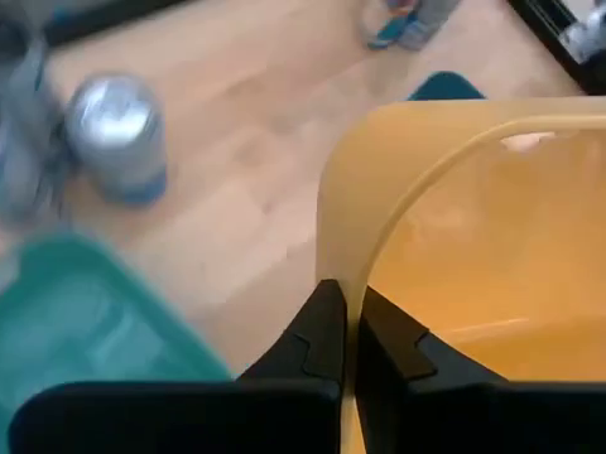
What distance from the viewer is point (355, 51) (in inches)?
20.20

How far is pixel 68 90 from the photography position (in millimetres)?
405

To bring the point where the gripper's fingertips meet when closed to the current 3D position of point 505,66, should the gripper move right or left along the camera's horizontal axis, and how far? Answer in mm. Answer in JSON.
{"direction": "right", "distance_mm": 277}

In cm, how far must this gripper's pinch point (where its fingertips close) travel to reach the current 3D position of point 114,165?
23.9

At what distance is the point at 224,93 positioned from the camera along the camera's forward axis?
0.45 meters

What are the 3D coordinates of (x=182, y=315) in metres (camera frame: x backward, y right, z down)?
(-0.372, -0.109, 0.081)

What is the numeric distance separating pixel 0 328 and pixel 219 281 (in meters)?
0.18

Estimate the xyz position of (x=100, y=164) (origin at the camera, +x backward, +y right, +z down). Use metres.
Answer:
(-0.286, -0.141, -0.043)

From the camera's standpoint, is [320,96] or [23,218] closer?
[23,218]

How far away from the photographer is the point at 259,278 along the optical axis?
400mm

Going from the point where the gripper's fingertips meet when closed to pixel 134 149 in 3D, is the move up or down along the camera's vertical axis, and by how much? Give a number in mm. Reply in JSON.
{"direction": "up", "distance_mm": 74}

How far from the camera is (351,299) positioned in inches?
3.49

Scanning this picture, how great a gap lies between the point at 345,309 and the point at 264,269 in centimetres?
32.2

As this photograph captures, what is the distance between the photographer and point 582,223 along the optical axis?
19.1 cm

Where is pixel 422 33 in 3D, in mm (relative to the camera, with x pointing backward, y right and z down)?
(-509, 150, -242)

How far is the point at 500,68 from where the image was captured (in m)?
0.57

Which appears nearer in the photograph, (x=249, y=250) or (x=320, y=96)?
(x=249, y=250)

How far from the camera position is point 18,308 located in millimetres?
340

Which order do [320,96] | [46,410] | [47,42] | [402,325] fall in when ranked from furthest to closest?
[320,96]
[47,42]
[402,325]
[46,410]

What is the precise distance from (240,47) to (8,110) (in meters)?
0.28

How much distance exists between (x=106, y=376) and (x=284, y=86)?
1.134 ft

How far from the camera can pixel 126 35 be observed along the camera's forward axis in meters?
0.44

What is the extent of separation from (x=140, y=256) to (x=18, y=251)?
94 millimetres

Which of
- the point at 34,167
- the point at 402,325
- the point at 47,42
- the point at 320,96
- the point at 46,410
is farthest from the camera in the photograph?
the point at 320,96

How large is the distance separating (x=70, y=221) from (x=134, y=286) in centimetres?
8.3

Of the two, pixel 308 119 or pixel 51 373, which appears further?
pixel 308 119

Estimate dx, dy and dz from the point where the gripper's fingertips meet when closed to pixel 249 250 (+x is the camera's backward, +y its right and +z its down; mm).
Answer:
(-296, -65, 3)
